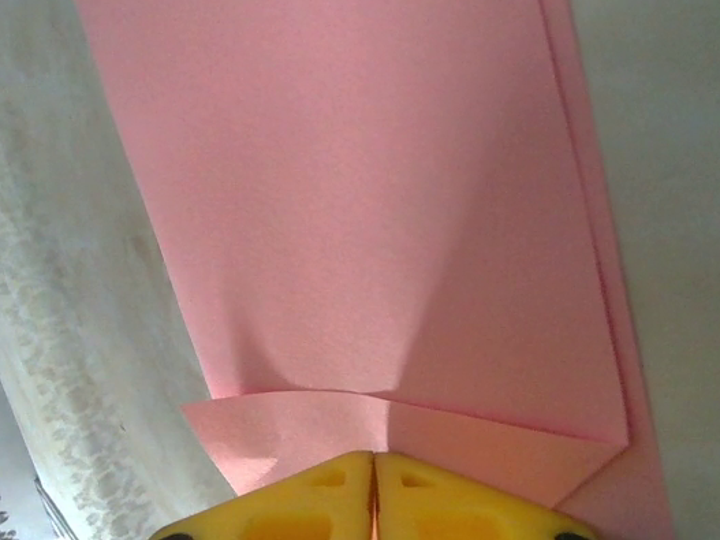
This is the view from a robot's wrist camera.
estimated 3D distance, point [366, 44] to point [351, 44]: 0.3 centimeters
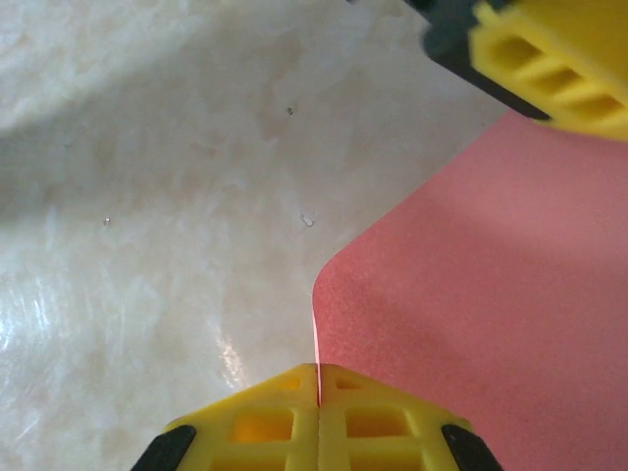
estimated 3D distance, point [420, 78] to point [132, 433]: 18.5 centimeters
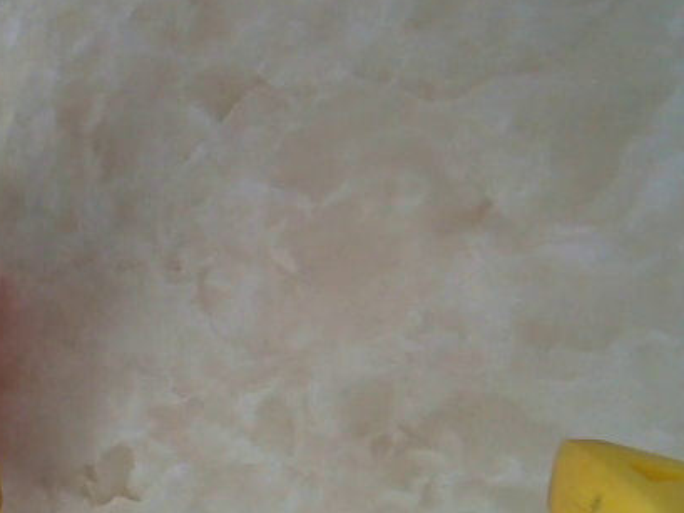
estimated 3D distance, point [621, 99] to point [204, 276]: 18.8 centimeters
